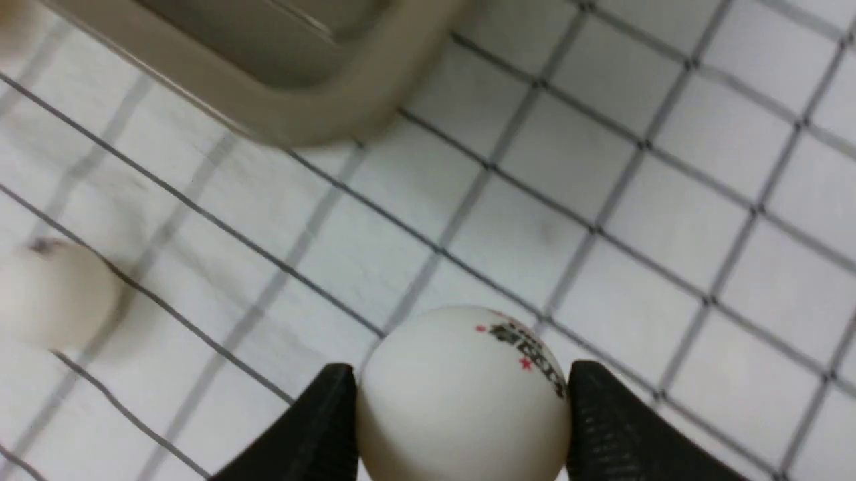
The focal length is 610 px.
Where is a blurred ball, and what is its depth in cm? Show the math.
Position in the image: (54, 294)
Endpoints: (63, 240), (63, 351)
Apparent span = 351 − 240 = 111 px
True span ≈ 4.4 cm
Distance from the camera = focal length × true span / apparent span = 610 × 4.4 / 111 = 24.2 cm
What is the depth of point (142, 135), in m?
0.263
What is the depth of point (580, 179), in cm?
25.8
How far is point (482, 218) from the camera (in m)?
0.256
